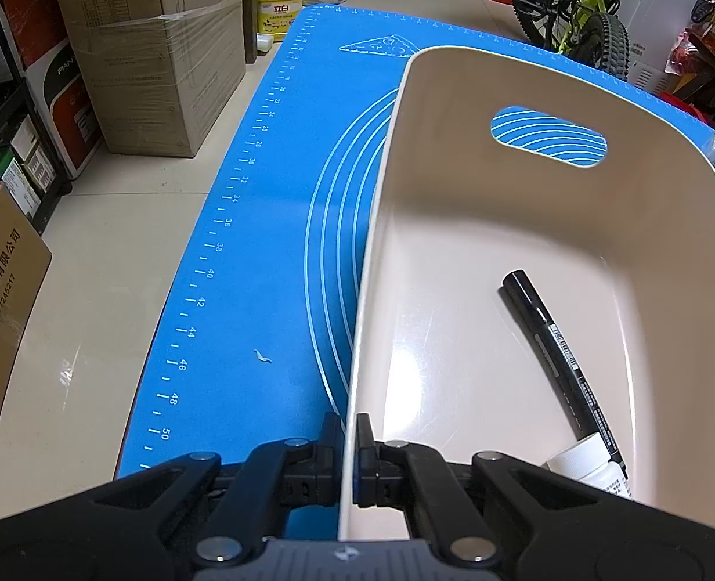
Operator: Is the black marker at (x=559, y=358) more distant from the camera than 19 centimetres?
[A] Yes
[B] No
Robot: [A] Yes
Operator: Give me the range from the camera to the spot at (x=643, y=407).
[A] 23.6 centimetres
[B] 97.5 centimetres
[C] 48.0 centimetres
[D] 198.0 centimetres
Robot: [A] 23.6 centimetres
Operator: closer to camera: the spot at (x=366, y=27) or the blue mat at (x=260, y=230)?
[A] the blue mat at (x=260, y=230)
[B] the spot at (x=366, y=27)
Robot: [A] the blue mat at (x=260, y=230)
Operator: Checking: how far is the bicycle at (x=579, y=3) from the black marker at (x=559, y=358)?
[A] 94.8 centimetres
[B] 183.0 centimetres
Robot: [A] 94.8 centimetres
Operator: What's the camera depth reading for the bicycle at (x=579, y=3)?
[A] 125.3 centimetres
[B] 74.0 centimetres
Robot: [B] 74.0 centimetres
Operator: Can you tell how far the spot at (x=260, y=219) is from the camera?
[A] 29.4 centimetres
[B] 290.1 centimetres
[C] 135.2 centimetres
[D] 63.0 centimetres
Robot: [A] 29.4 centimetres
